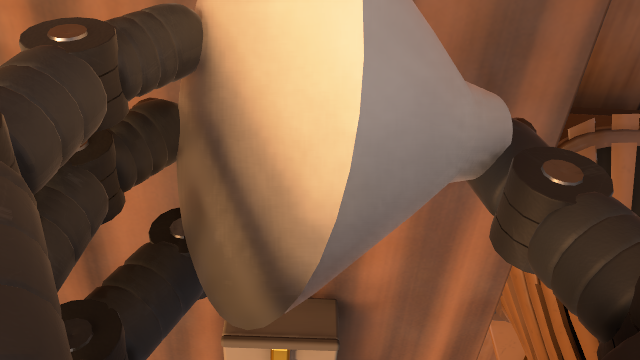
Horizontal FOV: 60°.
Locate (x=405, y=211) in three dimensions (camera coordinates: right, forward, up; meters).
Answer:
(0.014, 0.094, -0.005)

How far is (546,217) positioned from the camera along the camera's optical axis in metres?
0.106

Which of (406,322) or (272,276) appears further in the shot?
(406,322)

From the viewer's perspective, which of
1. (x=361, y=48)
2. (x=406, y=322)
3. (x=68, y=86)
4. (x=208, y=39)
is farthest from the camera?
(x=406, y=322)

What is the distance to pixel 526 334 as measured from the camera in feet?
3.001

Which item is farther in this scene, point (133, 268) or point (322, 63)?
point (133, 268)

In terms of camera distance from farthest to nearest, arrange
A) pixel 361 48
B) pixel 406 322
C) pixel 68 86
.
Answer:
pixel 406 322
pixel 68 86
pixel 361 48

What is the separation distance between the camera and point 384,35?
0.234 feet

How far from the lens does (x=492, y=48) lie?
0.220 metres

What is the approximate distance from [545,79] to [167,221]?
16.9cm

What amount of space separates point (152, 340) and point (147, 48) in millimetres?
57

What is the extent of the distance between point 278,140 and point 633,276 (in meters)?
0.062

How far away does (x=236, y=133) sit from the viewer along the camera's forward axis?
96 mm

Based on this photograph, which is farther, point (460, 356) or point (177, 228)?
point (460, 356)

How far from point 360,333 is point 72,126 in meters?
0.265

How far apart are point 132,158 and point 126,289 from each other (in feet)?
0.089

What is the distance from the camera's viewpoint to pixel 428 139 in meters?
0.087

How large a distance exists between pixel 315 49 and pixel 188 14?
0.169 feet

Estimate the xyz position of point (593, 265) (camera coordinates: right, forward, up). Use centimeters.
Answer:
(4.7, 9.6, -1.5)

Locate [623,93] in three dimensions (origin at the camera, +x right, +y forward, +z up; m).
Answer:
(0.564, 1.041, 0.161)

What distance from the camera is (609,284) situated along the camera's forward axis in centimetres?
9.3

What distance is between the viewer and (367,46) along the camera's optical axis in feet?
0.221

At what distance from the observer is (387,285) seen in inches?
11.90
